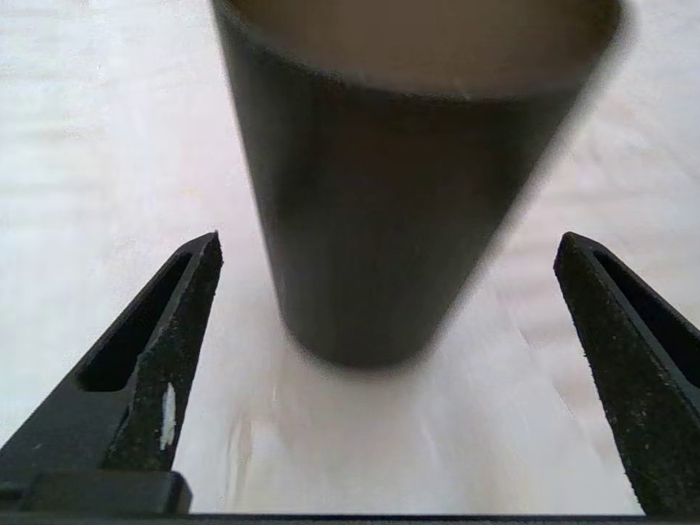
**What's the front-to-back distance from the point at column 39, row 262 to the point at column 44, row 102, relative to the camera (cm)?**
approximately 6 centimeters

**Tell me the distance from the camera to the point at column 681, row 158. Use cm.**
approximately 24 centimeters

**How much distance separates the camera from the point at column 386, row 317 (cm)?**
approximately 13 centimeters

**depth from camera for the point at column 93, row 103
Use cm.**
approximately 23 centimeters

